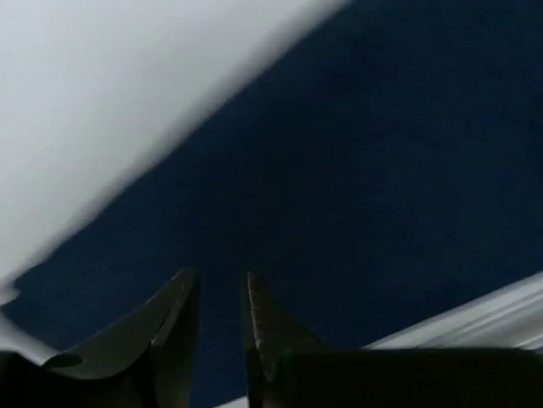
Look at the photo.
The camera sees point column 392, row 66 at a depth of 201 mm.
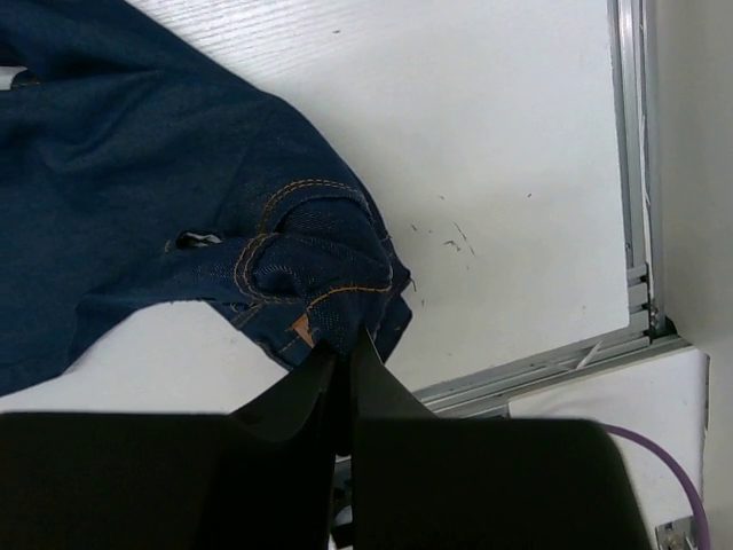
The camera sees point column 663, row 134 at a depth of 351 mm.
